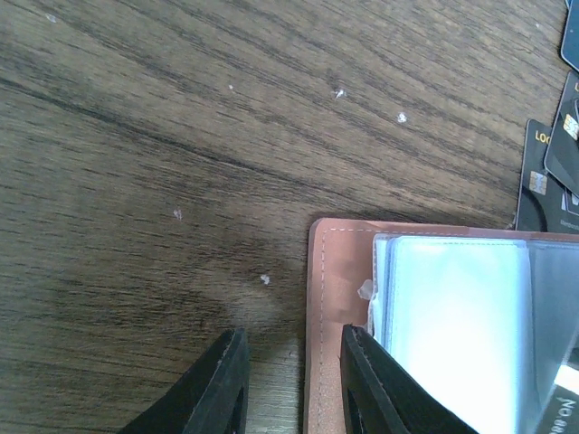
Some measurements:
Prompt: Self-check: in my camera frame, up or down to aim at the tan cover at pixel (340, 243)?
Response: Up.

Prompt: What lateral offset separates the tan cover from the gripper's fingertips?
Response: Right 14 millimetres.

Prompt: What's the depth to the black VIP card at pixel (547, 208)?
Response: 152 millimetres.

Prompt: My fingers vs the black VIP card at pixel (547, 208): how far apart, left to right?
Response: Right 110 millimetres.

